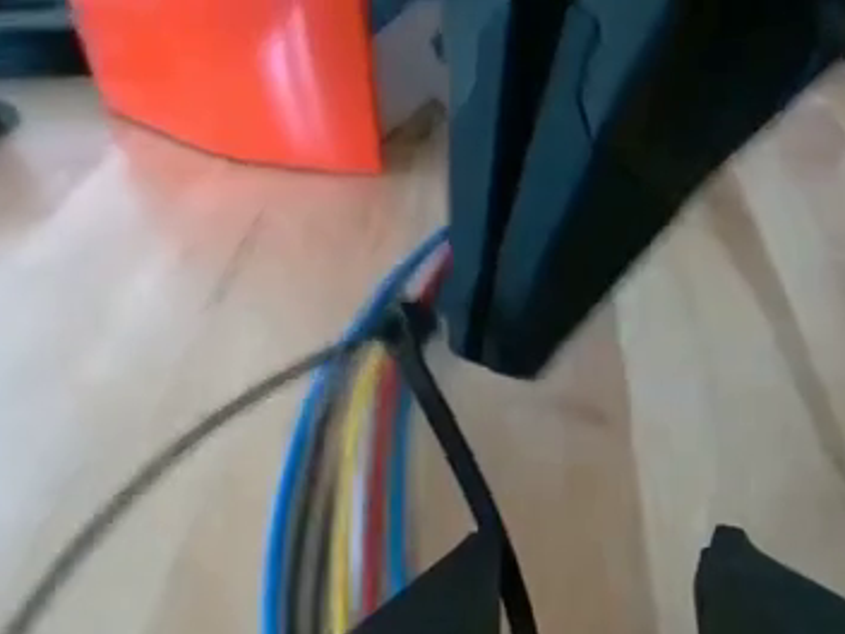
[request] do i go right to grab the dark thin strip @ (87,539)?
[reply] no
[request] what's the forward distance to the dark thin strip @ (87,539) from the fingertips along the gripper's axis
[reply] The forward offset of the dark thin strip @ (87,539) from the gripper's fingertips along the gripper's axis is 0.035 m.
